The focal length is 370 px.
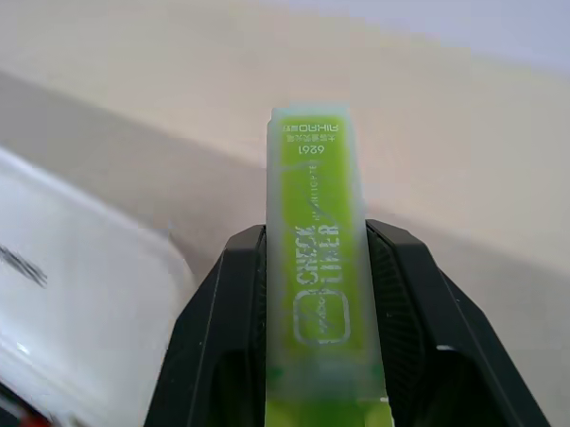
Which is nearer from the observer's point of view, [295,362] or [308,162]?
[295,362]

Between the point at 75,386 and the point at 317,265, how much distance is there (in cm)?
14.3

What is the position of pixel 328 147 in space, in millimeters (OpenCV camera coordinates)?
(12, -18, 103)

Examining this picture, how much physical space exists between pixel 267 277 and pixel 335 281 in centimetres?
1.5

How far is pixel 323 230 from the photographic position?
88 mm

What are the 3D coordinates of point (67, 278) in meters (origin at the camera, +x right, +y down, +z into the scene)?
(-0.087, 0.026, 0.148)

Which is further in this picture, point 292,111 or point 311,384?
point 292,111

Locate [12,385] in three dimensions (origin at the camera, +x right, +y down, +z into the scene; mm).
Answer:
(-119, 76, 161)

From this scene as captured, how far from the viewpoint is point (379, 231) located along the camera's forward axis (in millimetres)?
84

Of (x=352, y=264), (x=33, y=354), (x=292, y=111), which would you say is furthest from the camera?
(x=33, y=354)

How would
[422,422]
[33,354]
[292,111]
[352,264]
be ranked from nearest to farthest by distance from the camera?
[422,422], [352,264], [292,111], [33,354]

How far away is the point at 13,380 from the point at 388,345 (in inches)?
6.86

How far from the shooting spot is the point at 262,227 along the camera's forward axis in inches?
3.76

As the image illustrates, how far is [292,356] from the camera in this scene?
7.4 centimetres

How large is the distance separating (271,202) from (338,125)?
33mm

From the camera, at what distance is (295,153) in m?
0.102

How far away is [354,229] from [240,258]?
1.17 inches

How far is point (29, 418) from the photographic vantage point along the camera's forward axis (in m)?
0.153

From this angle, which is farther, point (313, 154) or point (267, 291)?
point (313, 154)

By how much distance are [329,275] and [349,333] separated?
0.013 meters

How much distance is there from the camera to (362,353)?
73mm

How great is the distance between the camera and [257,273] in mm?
71

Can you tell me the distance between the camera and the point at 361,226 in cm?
9.0
